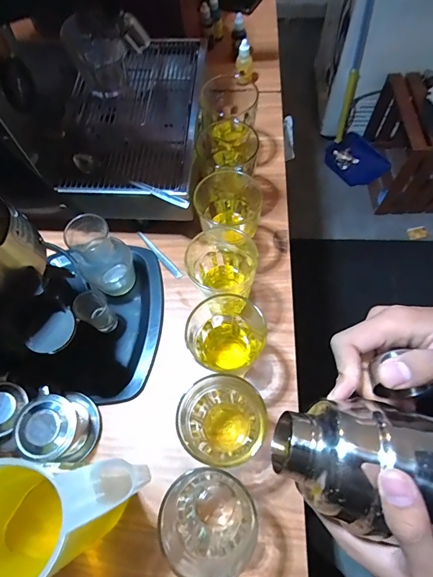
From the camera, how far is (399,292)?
5.453 ft

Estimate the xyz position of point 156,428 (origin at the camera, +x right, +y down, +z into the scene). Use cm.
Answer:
(-8.0, 18.7, 47.2)

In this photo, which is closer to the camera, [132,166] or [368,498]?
[368,498]

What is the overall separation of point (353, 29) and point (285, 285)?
55.57 inches

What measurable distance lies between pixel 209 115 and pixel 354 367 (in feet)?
1.521

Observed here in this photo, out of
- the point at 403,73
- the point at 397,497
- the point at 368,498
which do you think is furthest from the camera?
the point at 403,73

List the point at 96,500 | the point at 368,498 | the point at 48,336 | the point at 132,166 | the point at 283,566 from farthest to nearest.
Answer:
the point at 132,166
the point at 283,566
the point at 48,336
the point at 96,500
the point at 368,498

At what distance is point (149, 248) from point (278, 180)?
0.257 meters

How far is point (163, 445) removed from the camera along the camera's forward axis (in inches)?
18.21

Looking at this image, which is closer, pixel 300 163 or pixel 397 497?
pixel 397 497

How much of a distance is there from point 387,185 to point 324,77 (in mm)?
674

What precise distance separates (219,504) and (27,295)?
1.066 feet

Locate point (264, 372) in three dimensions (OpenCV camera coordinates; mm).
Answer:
(65, 115, 486)

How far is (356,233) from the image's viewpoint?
6.357ft

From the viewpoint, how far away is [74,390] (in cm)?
47.8

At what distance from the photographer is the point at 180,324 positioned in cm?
52.7

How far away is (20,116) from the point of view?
41.7 centimetres

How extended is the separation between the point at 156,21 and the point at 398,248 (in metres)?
1.551

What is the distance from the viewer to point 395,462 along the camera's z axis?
217 millimetres

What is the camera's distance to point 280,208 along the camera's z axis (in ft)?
1.984

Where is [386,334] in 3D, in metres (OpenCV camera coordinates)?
(0.119, 0.032, 0.250)

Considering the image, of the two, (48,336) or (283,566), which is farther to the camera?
(283,566)

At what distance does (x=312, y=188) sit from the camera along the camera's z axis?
187.9 centimetres
